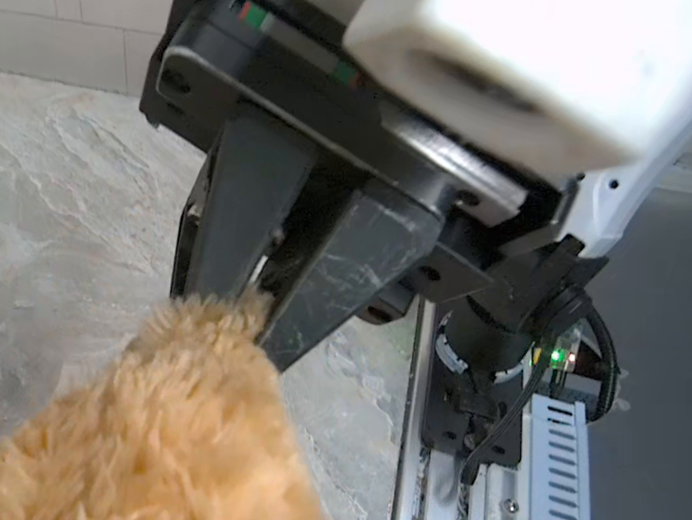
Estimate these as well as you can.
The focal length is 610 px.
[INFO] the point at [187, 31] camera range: 136 millimeters.
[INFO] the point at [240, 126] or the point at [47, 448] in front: The point at [47, 448].
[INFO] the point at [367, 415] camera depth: 550 millimeters.
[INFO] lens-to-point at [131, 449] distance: 95 millimeters.
